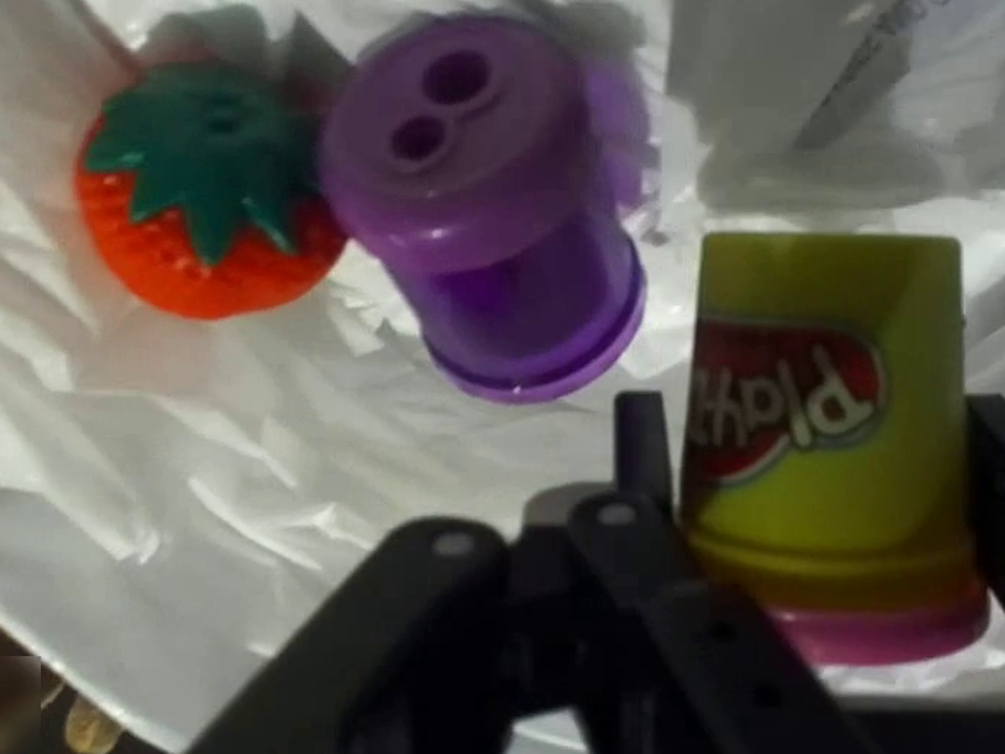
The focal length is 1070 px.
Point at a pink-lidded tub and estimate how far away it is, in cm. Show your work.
Position in the image: (828, 444)
Edges: (807, 234), (842, 665)
Apparent size = sqrt((842 - 807)**2 + (665 - 234)**2) = 432 px
True size ~ 5.5 cm
Distance = focal length * true size / apparent size = 1070 * 5.5 / 432 = 13.6 cm
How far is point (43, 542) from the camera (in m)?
0.224
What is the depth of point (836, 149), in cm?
19.4
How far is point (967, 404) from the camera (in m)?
0.161
